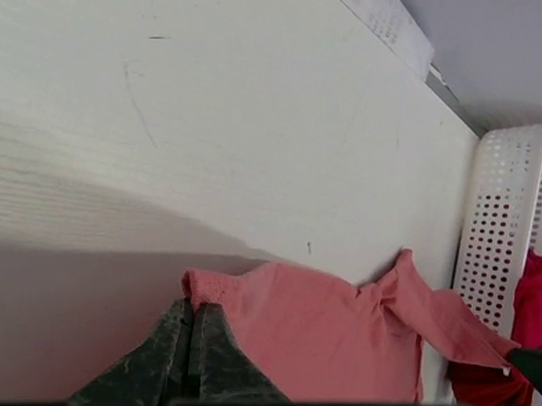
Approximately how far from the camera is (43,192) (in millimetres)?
202

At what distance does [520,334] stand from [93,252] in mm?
620

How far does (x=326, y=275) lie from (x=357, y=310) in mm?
77

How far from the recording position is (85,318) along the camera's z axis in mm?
223

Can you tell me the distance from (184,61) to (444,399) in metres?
0.740

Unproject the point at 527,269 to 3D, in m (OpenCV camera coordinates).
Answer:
(0.326, 0.087, 0.720)

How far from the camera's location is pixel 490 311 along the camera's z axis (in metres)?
0.723

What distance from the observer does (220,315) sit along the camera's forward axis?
0.129 metres

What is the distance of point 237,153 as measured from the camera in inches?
12.07

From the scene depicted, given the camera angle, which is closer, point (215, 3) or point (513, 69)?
point (215, 3)

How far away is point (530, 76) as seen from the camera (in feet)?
2.129

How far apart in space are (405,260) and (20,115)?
442 millimetres

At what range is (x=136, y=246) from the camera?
246mm

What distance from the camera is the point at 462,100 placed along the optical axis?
2.413 ft

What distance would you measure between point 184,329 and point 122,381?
0.105 feet

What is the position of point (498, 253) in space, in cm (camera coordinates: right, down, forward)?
(29.1, 6.6, 72.4)

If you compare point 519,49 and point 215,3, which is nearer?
point 215,3

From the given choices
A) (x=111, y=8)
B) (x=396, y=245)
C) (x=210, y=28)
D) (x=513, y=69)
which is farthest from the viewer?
(x=513, y=69)

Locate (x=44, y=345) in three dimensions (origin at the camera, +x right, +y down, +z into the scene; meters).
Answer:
(-0.091, 0.057, 0.206)

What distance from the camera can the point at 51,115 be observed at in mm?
202

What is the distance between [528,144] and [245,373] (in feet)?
2.390

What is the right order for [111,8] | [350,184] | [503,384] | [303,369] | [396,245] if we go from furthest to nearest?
1. [503,384]
2. [396,245]
3. [350,184]
4. [303,369]
5. [111,8]

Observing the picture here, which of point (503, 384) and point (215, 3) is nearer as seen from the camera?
point (215, 3)
